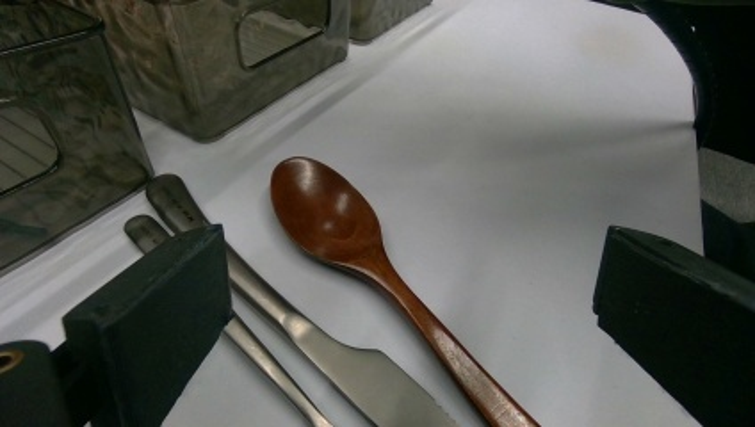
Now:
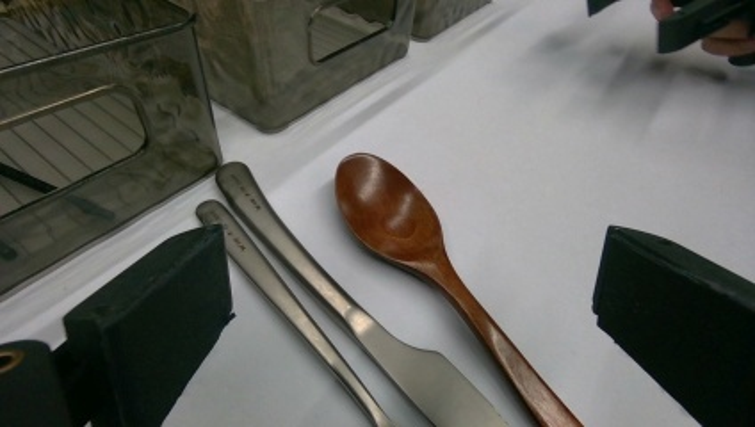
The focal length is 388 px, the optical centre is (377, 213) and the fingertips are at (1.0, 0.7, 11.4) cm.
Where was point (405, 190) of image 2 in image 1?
[343, 191]
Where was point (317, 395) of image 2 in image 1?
[256, 406]
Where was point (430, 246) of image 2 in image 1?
[368, 245]
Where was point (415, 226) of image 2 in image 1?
[355, 227]
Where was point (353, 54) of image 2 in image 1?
[289, 58]
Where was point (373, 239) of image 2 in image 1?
[311, 243]
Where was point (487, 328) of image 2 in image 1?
[426, 322]
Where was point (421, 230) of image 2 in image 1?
[360, 230]
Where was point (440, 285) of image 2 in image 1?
[379, 283]
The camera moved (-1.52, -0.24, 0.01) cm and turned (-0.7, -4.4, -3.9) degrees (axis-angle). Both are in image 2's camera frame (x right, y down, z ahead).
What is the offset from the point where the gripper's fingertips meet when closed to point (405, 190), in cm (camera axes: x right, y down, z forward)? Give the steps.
In image 1: (343, 191)
Lens distortion: small
Without the rotation = (343, 191) rotated by (0.7, 4.4, 3.9) degrees = (375, 185)
Shift in x = 375 - 405 = -30 px
Pixels from centre = 375 - 377 = -2 px
Depth = (focal length · move right - pixels from centre · move ahead) / shift = (388 · (-1.52) - (-2) · 0.01) / (-30) = (-589.76 - (-0.02)) / (-30) = -589.74 / (-30) = 19.7 cm
Right of the camera = (x - centre x) · depth / focal length = (405 - 377) · 19.7 / 388 = 1.4 cm
Down from the camera = (y - centre y) · depth / focal length = (190 - 213) · 19.7 / 388 = -1.2 cm
Offset = (right, down, depth) - fingertips = (1.4, -1.2, 19.7) - (1.0, 0.7, 11.4) = (0.4, -1.9, 8.3) cm
Between the fingers? no
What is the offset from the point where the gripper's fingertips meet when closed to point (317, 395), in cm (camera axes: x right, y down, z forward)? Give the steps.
In image 1: (256, 406)
Lens distortion: small
Without the rotation = (256, 406) rotated by (0.7, 4.4, 3.9) degrees = (276, 389)
Shift in x = 276 - 317 = -41 px
Pixels from centre = 276 - 377 = -101 px
Depth = (focal length · move right - pixels from centre · move ahead) / shift = (388 · (-1.52) - (-101) · 0.01) / (-41) = (-589.76 - (-1.01)) / (-41) = -588.75 / (-41) = 14.4 cm
Right of the camera = (x - centre x) · depth / focal length = (317 - 377) · 14.4 / 388 = -2.2 cm
Down from the camera = (y - centre y) · depth / focal length = (395 - 213) · 14.4 / 388 = 6.8 cm
Offset = (right, down, depth) - fingertips = (-2.2, 6.8, 14.4) - (1.0, 0.7, 11.4) = (-3.2, 6.1, 3.0) cm
Between the fingers? no
